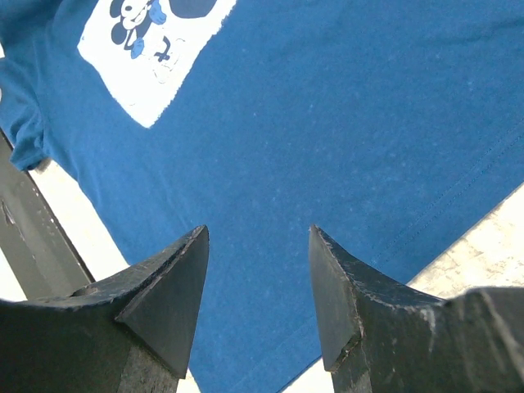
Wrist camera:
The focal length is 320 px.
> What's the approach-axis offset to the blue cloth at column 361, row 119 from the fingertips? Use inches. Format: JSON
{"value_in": 4.3}
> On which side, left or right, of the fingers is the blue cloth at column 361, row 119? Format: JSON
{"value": "right"}
